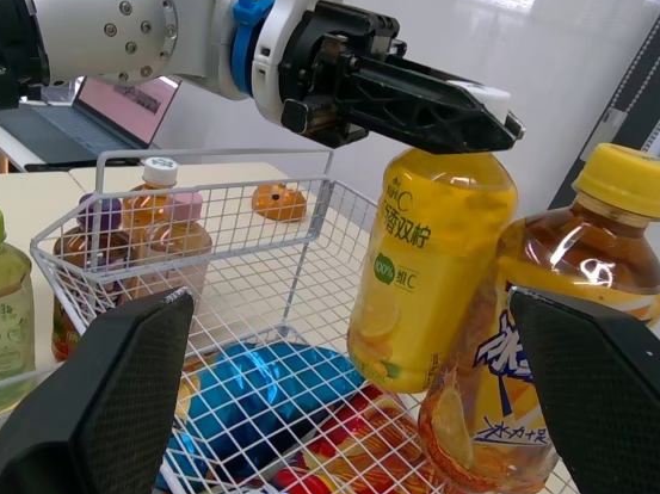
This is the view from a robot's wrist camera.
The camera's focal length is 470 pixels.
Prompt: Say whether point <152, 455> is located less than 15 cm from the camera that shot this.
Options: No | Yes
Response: Yes

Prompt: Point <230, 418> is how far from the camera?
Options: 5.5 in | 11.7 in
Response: 11.7 in

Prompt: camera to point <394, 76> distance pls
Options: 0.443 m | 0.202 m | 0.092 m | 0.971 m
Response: 0.202 m

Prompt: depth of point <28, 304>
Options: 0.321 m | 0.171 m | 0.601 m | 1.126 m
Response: 0.321 m

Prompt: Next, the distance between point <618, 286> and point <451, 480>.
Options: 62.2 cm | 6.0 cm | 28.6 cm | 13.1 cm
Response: 13.1 cm

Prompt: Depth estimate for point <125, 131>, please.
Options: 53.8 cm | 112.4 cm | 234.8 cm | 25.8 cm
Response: 112.4 cm

